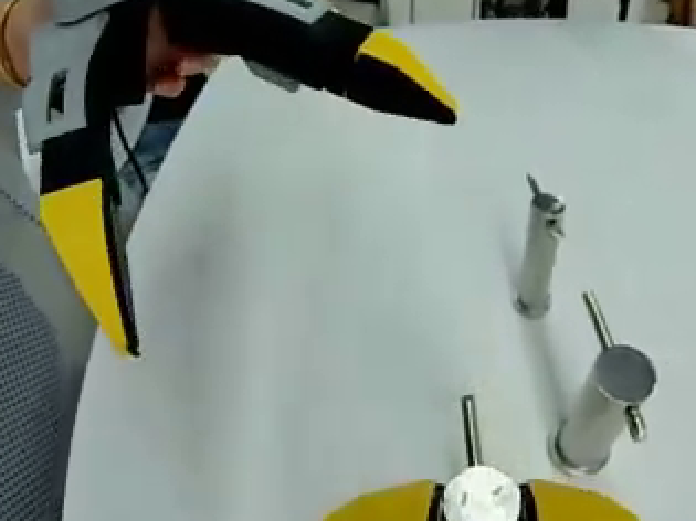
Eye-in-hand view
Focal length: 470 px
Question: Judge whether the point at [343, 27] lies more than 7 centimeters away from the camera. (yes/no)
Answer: Yes

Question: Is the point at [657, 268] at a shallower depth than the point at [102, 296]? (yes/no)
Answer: No

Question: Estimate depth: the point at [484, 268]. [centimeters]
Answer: 22.7 centimeters

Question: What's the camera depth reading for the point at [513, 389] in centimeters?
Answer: 17.9 centimeters

